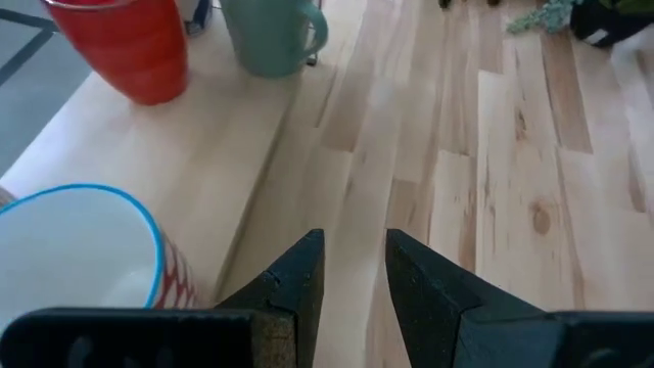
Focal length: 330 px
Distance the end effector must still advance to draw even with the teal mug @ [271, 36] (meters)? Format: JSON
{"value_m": 0.218}
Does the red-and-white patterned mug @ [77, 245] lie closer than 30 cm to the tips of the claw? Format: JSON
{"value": true}
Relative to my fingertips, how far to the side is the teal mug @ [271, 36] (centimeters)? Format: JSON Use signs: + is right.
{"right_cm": -6.2}
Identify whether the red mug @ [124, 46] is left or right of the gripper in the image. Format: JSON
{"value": "left"}
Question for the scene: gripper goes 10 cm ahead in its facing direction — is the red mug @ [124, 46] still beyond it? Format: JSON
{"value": true}
